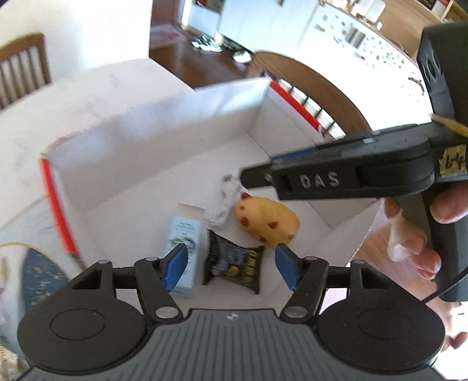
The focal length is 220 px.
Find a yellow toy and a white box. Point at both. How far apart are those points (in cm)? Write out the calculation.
Yellow toy: pixel (268, 220), depth ≈ 22.8 cm
White box: pixel (163, 146), depth ≈ 23.6 cm
Difference in the image plane ≈ 14.1 cm
Depth difference = 23.6 - 22.8 = 0.8 cm
Straight-line distance = √(difference in the image plane² + depth difference²) = √(14.1² + 0.8²) = 14.1 cm
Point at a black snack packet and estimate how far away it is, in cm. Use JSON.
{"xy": [234, 262], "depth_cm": 20.6}
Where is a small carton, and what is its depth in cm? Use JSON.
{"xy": [184, 234], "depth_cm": 20.8}
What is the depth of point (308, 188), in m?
0.107
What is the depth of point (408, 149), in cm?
6.3
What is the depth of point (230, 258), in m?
0.207
